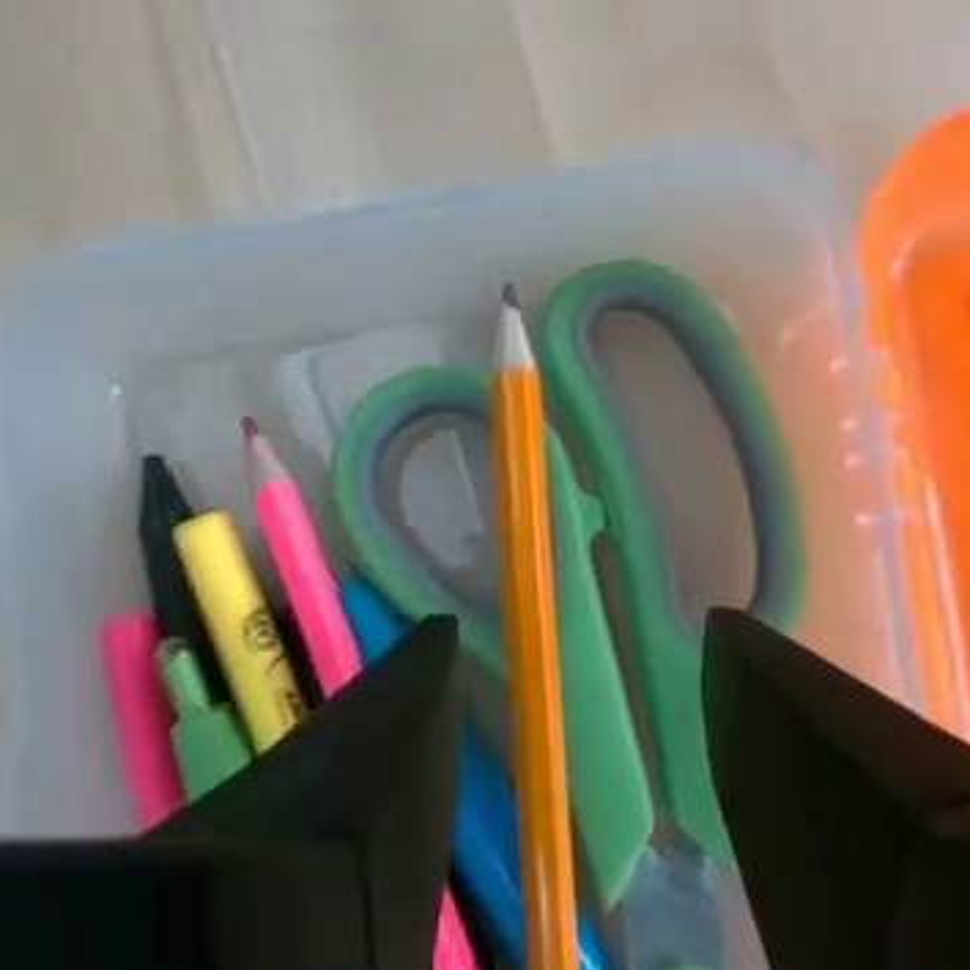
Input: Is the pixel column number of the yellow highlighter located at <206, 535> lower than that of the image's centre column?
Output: Yes.
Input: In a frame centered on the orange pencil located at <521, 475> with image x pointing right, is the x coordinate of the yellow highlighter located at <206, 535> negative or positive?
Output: Negative.
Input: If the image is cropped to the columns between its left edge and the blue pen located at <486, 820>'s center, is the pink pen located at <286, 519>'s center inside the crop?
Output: Yes.
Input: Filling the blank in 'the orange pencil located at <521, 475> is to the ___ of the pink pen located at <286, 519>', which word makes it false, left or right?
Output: Left.
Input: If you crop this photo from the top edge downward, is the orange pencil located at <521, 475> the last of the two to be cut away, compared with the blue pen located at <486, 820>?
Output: No.
